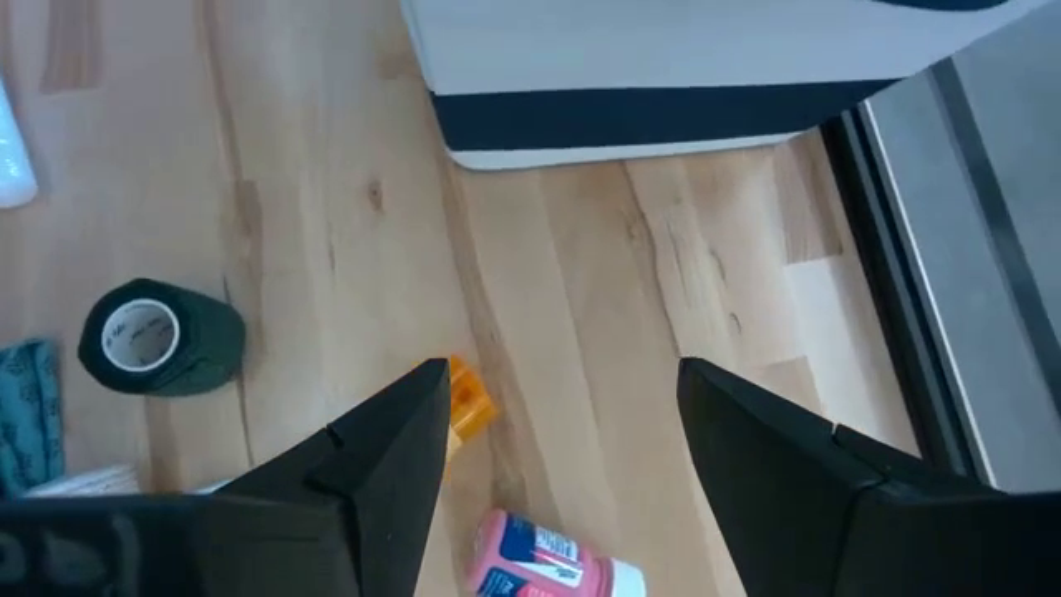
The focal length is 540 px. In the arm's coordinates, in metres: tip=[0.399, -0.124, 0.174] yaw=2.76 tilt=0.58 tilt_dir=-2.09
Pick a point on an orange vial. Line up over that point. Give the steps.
Orange vial: at (469, 398)
Going straight down, the gripper lands at: (518, 406)
Gap right in the picture ≈ -0.026 m
Gap up in the picture ≈ 0.003 m
Picture right, in the arm's axes = (cos(yaw), sin(yaw)) = (cos(2.76), sin(2.76)) = (-0.928, 0.372)
Picture up, in the arm's axes = (-sin(yaw), cos(yaw)) = (-0.372, -0.928)
Move = gap right * picture right + gap up * picture up = -0.026 * (-0.928, 0.372) + 0.003 * (-0.372, -0.928) = (0.023, -0.012) m
New position = tip + move = (0.399, -0.124) + (0.023, -0.012) = (0.422, -0.136) m
Distance to move = sqrt(0.023^2 + (-0.012)^2) = 0.026 m
Lined up already (within 0.02 m)? 0.026 >= 0.02, so no
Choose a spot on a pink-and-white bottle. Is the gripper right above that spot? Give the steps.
Pink-and-white bottle: at (547, 563)
Going straight down, the gripper lands at: (518, 406)
Gap right in the picture ≈ 0.011 m
Gap up in the picture ≈ -0.070 m
Picture right, in the arm's axes = (cos(yaw), sin(yaw)) = (cos(2.76), sin(2.76)) = (-0.928, 0.372)
Picture up, in the arm's axes = (-sin(yaw), cos(yaw)) = (-0.372, -0.928)
Move = gap right * picture right + gap up * picture up = 0.011 * (-0.928, 0.372) + (-0.070) * (-0.372, -0.928) = (0.016, 0.069) m
New position = tip + move = (0.399, -0.124) + (0.016, 0.069) = (0.415, -0.055) m
Distance to move = sqrt(0.016^2 + 0.069^2) = 0.071 m
Lined up (within 0.02 m)? 0.071 >= 0.02, so no
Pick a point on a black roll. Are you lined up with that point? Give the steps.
Black roll: at (158, 339)
Going straight down, the gripper lands at: (518, 406)
Gap right in the picture ≈ -0.161 m
Gap up in the picture ≈ 0.026 m
Picture right, in the arm's axes = (cos(yaw), sin(yaw)) = (cos(2.76), sin(2.76)) = (-0.928, 0.372)
Picture up, in the arm's axes = (-sin(yaw), cos(yaw)) = (-0.372, -0.928)
Move = gap right * picture right + gap up * picture up = -0.161 * (-0.928, 0.372) + 0.026 * (-0.372, -0.928) = (0.140, -0.084) m
New position = tip + move = (0.399, -0.124) + (0.140, -0.084) = (0.539, -0.208) m
Distance to move = sqrt(0.140^2 + (-0.084)^2) = 0.163 m
Lined up (within 0.02 m)? 0.163 >= 0.02, so no
